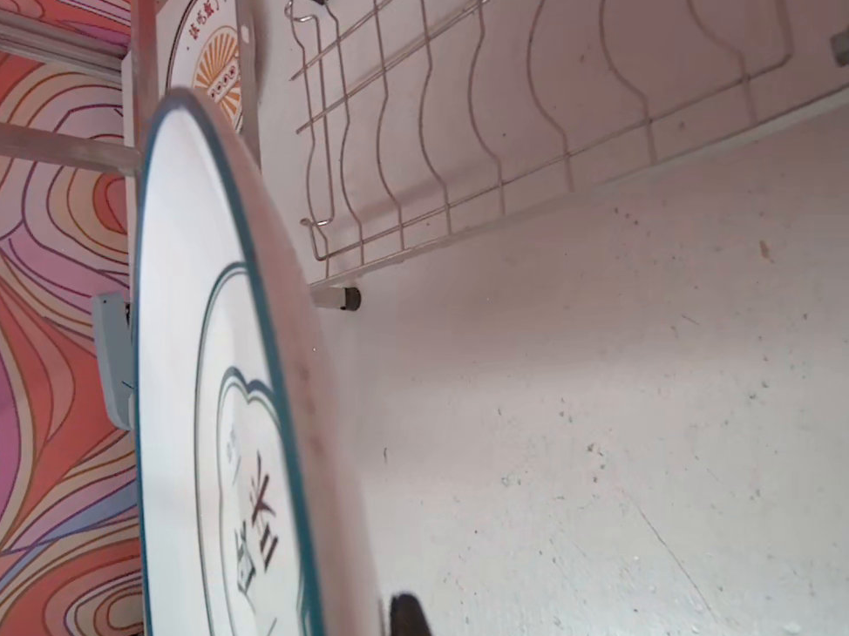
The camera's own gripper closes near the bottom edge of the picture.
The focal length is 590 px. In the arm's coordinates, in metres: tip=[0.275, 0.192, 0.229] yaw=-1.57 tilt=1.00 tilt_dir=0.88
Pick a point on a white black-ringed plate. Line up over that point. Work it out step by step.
White black-ringed plate: pixel (193, 463)
Spot straight below the gripper: (764, 466)
Gap right in the image ≈ -0.111 m
Gap up in the image ≈ 0.008 m
Image right, in the arm's axes = (cos(yaw), sin(yaw)) = (cos(-1.57), sin(-1.57)) = (0.001, -1.000)
Image up, in the arm's axes = (-sin(yaw), cos(yaw)) = (1.000, 0.001)
Move = gap right * image right + gap up * image up = -0.111 * (0.001, -1.000) + 0.008 * (1.000, 0.001) = (0.008, 0.111) m
Target = tip + move = (0.275, 0.192) + (0.008, 0.111) = (0.283, 0.303) m
Length of the move = sqrt(0.008^2 + 0.111^2) = 0.111 m
Lined up to begin with (within 0.02 m)? 0.111 >= 0.02, so no
